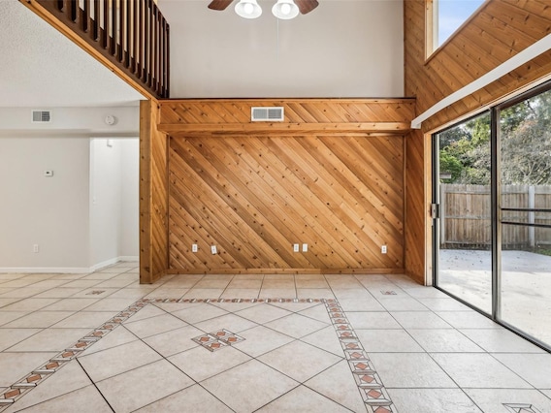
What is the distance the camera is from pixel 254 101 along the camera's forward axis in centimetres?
442

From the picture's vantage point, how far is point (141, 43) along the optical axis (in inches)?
151

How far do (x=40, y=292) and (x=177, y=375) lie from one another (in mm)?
3145

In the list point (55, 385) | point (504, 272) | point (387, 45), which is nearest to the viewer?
point (55, 385)

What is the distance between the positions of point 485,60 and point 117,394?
4111mm

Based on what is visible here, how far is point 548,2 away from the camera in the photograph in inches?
82.3

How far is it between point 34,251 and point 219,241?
127 inches

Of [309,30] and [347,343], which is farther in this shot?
[309,30]

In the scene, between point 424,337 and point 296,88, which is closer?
point 424,337

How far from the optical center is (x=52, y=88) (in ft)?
12.9

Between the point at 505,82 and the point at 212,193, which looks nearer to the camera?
the point at 505,82

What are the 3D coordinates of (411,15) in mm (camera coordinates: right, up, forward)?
(2102, 2954, 4404)

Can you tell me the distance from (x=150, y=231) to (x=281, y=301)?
219 cm

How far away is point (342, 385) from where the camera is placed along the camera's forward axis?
186 cm

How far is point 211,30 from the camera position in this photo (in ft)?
15.7

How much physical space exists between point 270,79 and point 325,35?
3.87 feet

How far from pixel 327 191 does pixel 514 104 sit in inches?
104

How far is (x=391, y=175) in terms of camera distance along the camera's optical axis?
15.6ft

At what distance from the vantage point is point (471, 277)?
3961mm

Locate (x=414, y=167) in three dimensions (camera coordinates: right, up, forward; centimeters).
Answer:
(214, 61, 440)

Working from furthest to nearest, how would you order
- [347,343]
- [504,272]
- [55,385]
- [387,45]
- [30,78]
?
[387,45], [30,78], [504,272], [347,343], [55,385]

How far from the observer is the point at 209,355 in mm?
2252

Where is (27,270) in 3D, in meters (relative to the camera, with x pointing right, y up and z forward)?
(-4.25, -1.11, 4.99)
